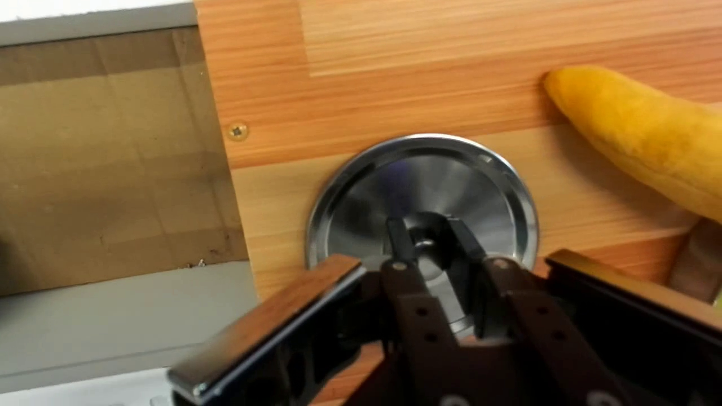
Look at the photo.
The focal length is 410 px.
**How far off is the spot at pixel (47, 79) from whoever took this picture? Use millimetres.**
approximately 227 millimeters

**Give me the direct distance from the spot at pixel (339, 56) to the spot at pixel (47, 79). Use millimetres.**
approximately 182 millimeters

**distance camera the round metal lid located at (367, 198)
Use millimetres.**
approximately 168 millimeters

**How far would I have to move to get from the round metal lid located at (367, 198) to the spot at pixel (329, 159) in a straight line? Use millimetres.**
approximately 22 millimeters

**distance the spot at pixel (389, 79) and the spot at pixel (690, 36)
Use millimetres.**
approximately 122 millimeters

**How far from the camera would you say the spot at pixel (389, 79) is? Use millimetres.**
approximately 158 millimeters

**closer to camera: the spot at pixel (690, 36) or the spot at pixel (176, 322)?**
the spot at pixel (690, 36)

